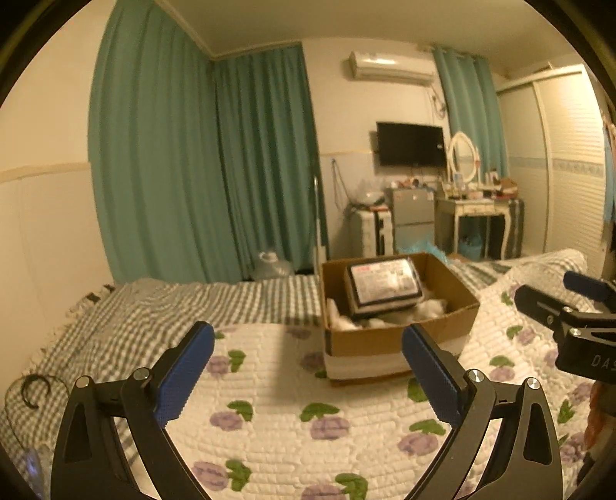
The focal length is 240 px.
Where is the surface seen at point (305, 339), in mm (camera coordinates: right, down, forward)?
(-2, 139, 394)

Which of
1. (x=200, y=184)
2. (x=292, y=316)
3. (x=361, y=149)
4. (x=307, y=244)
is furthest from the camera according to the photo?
(x=307, y=244)

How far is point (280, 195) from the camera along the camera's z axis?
2152mm

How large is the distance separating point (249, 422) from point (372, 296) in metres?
0.254

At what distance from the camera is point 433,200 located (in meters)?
1.747

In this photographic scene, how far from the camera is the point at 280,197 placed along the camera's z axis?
2165mm

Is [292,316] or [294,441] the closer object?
[294,441]

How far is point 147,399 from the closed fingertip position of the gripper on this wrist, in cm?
9.3

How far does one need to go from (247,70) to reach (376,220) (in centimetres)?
192.5

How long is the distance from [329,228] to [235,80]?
1781 millimetres

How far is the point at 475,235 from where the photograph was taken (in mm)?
1968

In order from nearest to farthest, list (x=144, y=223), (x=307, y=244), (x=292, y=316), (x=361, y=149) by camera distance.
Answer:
(x=292, y=316)
(x=144, y=223)
(x=361, y=149)
(x=307, y=244)

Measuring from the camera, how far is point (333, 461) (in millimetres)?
193

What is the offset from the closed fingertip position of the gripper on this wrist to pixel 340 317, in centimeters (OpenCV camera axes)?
(5.5, 5.6, 23.0)

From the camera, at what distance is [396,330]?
24.7cm

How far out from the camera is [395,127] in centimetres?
182.7

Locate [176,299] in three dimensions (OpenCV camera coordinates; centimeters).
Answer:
(-34.5, 11.0, 56.3)

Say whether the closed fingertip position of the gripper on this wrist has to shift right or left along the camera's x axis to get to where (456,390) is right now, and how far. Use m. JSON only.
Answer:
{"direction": "right", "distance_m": 0.049}

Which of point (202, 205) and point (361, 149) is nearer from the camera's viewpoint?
point (202, 205)

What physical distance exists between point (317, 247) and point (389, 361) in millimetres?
1904

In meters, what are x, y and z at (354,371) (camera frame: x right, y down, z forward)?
(0.061, 0.145, 0.276)

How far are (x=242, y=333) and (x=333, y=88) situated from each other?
2271 millimetres

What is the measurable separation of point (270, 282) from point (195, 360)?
52.2 centimetres

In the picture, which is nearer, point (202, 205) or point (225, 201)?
point (202, 205)

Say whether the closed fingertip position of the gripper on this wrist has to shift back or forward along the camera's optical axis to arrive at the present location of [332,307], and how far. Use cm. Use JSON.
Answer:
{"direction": "forward", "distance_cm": 22.9}

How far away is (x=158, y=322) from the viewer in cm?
39.5

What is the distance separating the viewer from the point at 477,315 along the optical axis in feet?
1.190
